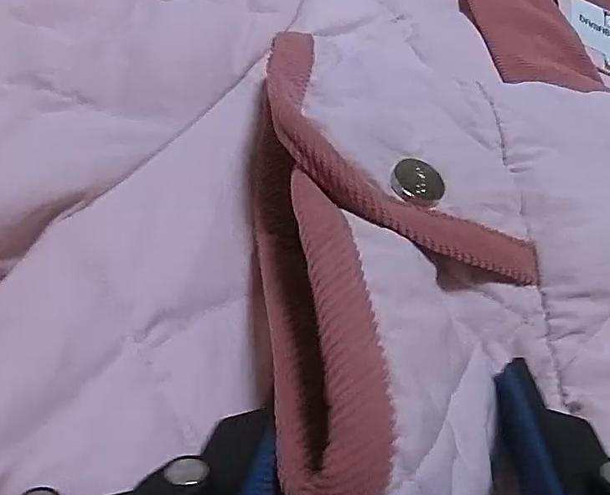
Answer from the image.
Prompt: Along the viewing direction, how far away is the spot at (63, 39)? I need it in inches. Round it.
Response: 7

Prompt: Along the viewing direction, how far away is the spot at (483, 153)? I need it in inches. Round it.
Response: 5

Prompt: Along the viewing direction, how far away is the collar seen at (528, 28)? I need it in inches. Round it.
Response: 9

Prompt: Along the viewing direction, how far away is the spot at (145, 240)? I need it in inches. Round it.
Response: 5

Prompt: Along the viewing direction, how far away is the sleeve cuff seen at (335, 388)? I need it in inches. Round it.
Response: 3

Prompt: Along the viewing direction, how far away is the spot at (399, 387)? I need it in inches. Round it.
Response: 4

